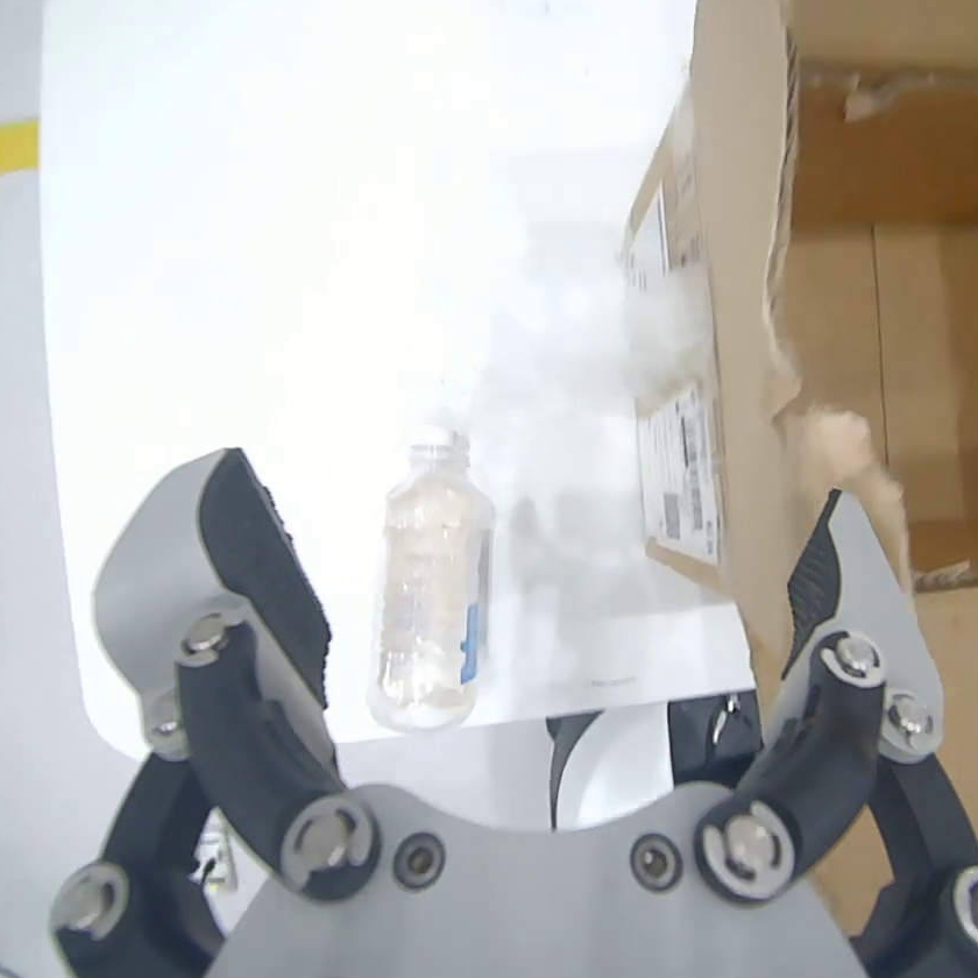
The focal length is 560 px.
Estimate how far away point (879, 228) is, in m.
0.402
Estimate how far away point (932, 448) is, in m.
0.401
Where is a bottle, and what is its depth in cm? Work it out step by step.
Position in the image: (441, 521)
Opposite edges: (421, 727), (448, 429)
Apparent size = √((448 − 421)² + (727 − 429)²) = 299 px
Real size ≈ 18.8 cm
Distance from the camera = focal length × real size / apparent size = 560 × 18.8 / 299 = 35.2 cm
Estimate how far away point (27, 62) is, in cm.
94.7
